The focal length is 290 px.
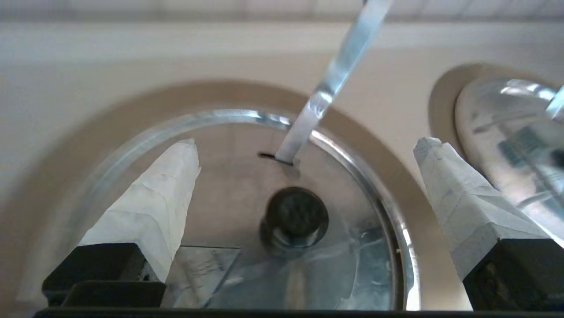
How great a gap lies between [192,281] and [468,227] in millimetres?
171

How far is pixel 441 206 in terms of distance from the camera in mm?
103

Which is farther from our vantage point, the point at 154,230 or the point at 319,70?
the point at 319,70

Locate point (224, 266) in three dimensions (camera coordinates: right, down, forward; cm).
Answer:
(-4.1, 7.4, 20.4)

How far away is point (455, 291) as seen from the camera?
9.26 inches

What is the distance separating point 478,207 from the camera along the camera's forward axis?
0.276 ft

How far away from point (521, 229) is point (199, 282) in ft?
0.593

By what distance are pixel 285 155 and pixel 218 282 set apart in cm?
11.5

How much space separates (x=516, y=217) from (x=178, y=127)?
0.770 ft

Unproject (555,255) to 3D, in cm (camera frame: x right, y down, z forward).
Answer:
(6.8, 2.3, 7.0)

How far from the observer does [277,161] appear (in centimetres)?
26.0

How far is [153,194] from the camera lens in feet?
0.297

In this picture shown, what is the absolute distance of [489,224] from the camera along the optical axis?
0.079 metres

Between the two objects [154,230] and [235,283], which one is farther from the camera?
[235,283]

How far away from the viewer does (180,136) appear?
246 mm

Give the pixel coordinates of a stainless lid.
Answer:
(228, 194)

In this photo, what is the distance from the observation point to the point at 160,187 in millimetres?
94
